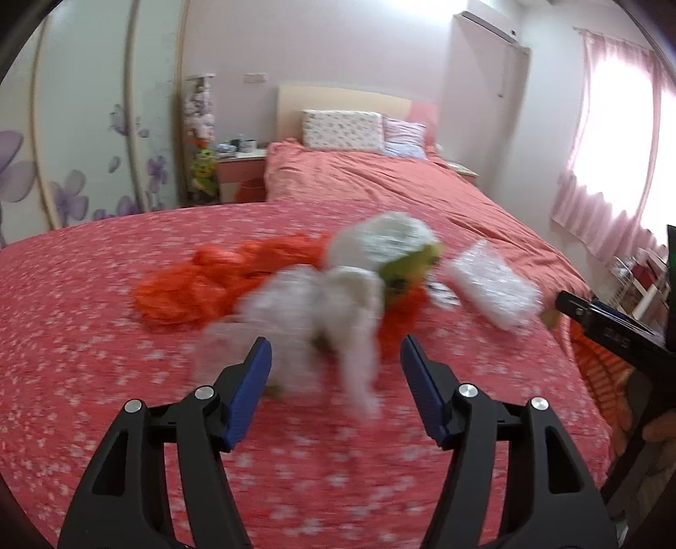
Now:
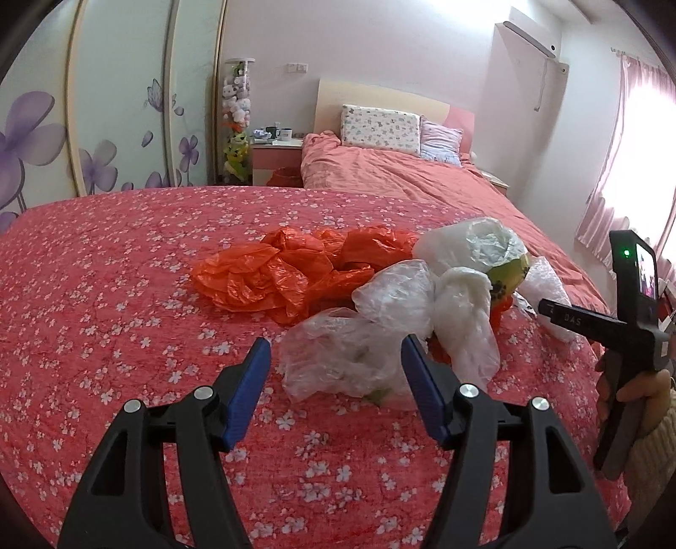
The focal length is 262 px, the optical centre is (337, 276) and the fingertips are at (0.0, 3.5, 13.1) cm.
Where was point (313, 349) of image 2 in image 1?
[217, 353]
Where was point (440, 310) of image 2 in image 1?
[320, 310]
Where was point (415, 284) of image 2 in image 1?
[292, 288]
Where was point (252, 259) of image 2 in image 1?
[179, 277]
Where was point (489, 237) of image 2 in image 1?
[387, 232]
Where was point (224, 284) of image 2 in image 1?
[157, 301]
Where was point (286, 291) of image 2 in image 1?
[206, 303]
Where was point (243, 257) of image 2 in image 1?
[172, 276]
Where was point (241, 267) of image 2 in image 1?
[170, 285]
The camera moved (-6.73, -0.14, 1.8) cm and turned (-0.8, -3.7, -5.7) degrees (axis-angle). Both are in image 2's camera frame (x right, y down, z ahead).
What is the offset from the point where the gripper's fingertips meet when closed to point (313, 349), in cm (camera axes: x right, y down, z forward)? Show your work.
Match in image 1: (217, 353)
Lens distortion: too large to triangulate
Depth by eye ≈ 15.8 cm
Right of the camera ≈ -1.5 cm
Down from the camera ≈ 4.6 cm
Offset = (right, down, depth) − fingertips = (-1.5, 4.6, 15.8) − (0.0, 3.5, 13.1) = (-1.5, 1.1, 2.7) cm
Is that point where the fingertips would close? no
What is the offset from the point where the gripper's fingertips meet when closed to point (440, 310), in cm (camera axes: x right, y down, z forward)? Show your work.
Match in image 1: (320, 310)
Lens distortion: small
Without the rotation = (320, 310) rotated by (0.8, 3.7, 5.7) degrees = (334, 305)
Disparity in x = 334 − 440 = -106 px
Pixels from centre = 334 − 337 = -3 px
Depth = (focal length × move right − pixels from centre × move ahead) ÷ disparity = (262 × (-6.73) − (-3) × 1.8) ÷ (-106) = (-1763.26 − (-5.4)) ÷ (-106) = -1757.86 ÷ (-106) = 16.6 cm
Right of the camera ≈ 7.0 cm
Down from the camera ≈ 2.3 cm
Offset = (right, down, depth) − fingertips = (7.0, 2.3, 16.6) − (0.0, 3.5, 13.1) = (7.0, -1.2, 3.5) cm
Is that point where the fingertips would close? no
